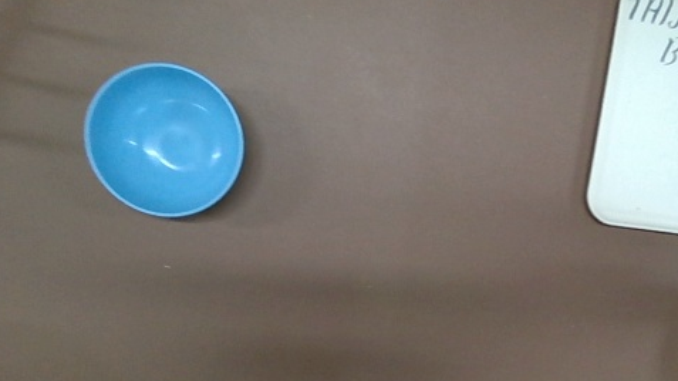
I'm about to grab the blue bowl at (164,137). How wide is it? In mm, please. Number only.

135

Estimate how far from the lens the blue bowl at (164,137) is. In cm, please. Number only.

52.6

